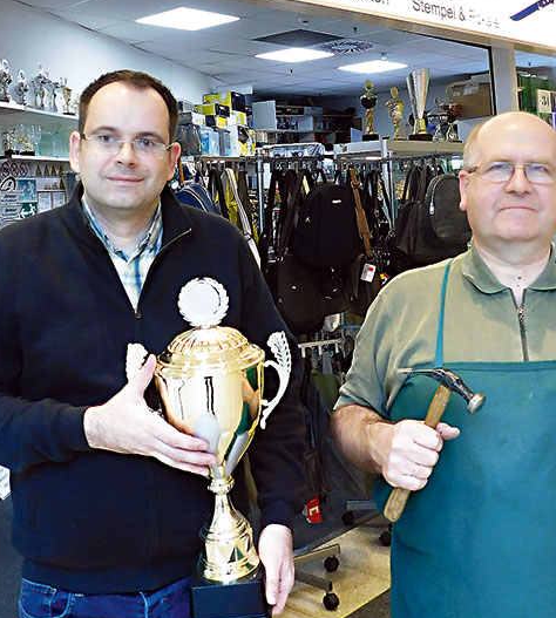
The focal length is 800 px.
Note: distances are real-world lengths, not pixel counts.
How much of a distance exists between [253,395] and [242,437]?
0.24ft

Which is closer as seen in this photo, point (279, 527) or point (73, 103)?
point (279, 527)

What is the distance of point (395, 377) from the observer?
57.7 inches

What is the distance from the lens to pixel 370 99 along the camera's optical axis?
4543 millimetres

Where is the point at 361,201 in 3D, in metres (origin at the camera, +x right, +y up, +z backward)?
(0.40, 0.51, -3.74)

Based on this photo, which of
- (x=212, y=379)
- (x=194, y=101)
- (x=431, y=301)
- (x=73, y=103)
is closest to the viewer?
(x=212, y=379)

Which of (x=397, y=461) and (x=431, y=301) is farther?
(x=431, y=301)

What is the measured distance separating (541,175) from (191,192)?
1672mm

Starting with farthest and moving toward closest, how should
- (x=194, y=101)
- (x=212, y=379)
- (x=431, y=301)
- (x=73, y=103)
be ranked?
1. (x=194, y=101)
2. (x=73, y=103)
3. (x=431, y=301)
4. (x=212, y=379)

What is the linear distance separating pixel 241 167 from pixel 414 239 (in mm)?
865

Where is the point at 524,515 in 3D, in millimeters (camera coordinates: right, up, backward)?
(411, -344, -1318)

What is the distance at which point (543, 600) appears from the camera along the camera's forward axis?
1.31 meters

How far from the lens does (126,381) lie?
133 centimetres

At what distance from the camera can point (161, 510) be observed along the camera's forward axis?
1353mm

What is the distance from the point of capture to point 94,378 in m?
1.32

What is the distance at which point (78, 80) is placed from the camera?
7.36 meters

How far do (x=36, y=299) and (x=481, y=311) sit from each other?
76 cm

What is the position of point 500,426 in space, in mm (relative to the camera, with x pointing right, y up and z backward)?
(376, -198, -1337)

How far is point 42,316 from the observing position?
132 cm

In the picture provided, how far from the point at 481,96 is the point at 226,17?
297 centimetres

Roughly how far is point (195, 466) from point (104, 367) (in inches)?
9.9

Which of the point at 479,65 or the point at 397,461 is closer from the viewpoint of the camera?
the point at 397,461

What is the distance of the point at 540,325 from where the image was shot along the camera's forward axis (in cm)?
141
